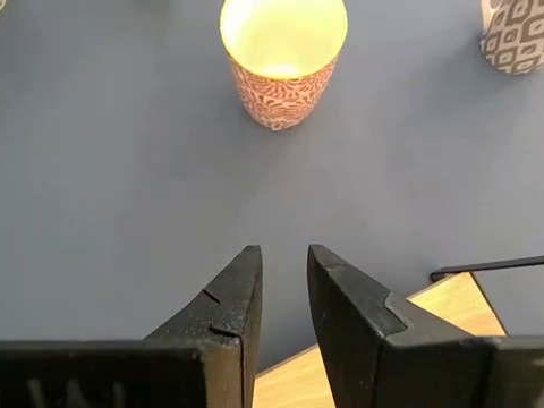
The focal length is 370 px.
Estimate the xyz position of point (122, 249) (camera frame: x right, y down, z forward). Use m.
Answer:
(-0.131, 0.040, 0.319)

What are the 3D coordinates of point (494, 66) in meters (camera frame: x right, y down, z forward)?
(0.213, -0.132, 0.360)

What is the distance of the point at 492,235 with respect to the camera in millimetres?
329

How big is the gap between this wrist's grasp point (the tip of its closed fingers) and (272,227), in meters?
0.216

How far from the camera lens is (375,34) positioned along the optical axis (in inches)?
14.60

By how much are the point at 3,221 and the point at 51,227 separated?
45 mm

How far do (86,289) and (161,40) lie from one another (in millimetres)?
249

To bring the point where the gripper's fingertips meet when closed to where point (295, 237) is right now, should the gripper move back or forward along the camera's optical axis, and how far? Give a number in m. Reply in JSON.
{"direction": "forward", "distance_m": 0.215}

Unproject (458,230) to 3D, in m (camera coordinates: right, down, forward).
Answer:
(0.163, 0.023, 0.329)

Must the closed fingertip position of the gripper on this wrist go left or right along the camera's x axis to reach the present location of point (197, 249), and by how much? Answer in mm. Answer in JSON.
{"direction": "left", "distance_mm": 71}

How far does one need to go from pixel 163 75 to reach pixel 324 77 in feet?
0.576

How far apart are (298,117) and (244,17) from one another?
99 mm

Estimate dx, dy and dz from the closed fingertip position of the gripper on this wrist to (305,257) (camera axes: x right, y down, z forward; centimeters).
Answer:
(2.2, 2.8, 21.1)

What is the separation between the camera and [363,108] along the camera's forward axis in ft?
1.158

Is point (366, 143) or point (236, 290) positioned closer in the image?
point (236, 290)

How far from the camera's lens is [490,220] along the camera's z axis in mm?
331

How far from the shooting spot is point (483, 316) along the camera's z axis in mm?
267

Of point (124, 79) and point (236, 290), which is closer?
point (236, 290)

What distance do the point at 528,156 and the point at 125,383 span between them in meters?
0.402

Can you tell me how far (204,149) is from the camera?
340mm

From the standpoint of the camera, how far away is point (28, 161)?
1.098 feet

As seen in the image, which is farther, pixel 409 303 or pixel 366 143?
pixel 366 143

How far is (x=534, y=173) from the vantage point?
342mm

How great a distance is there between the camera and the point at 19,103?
1.141 feet

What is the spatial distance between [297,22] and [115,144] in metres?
0.197
